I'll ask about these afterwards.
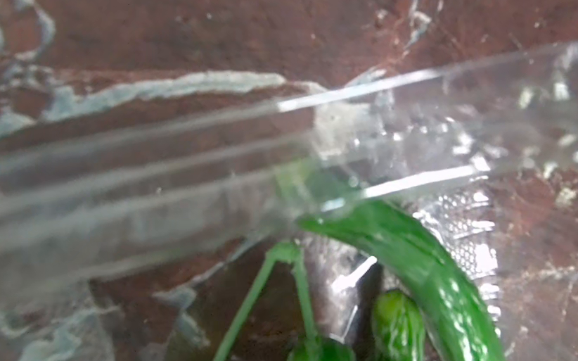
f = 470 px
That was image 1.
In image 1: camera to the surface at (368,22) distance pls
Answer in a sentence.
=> That's 0.091 m.
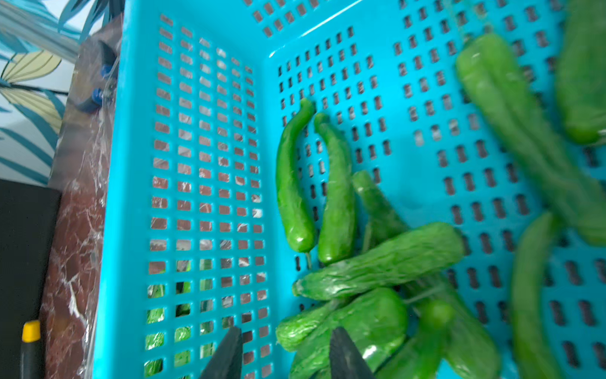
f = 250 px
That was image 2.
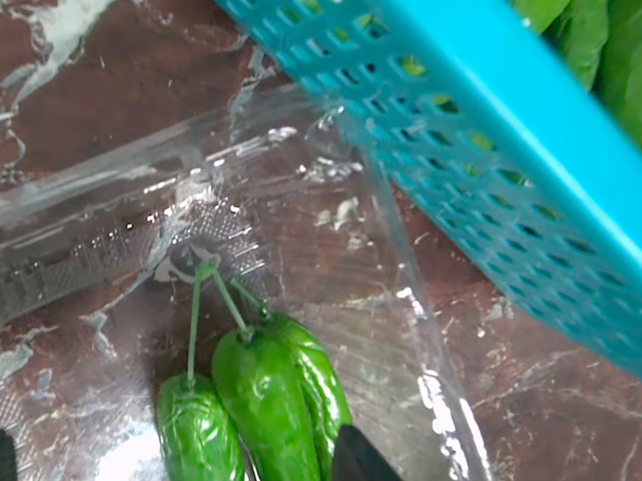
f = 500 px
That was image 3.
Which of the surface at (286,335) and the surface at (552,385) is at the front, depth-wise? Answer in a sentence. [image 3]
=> The surface at (286,335) is in front.
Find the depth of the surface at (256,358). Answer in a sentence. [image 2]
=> I'd say 0.156 m.
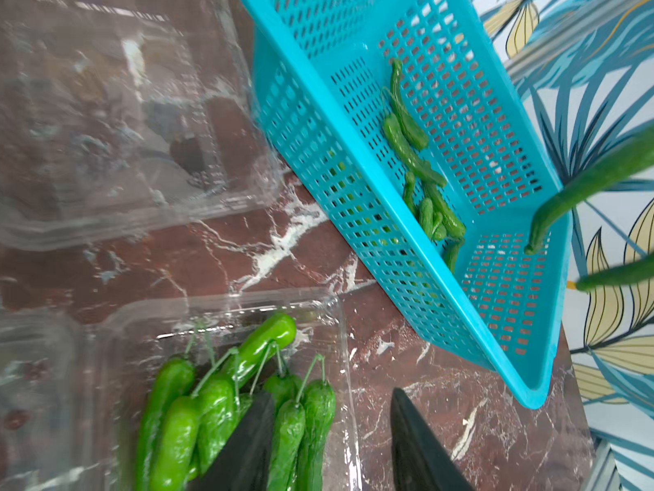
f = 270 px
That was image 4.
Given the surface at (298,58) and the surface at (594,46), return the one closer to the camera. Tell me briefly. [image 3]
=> The surface at (298,58), by the look of it.
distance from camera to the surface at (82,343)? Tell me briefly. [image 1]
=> 0.102 m, roughly.
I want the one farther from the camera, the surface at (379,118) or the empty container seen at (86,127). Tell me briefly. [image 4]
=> Farther: the surface at (379,118)
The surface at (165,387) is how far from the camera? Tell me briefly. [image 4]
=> 0.156 m or so.
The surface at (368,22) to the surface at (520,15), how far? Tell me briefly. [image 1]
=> roughly 0.035 m
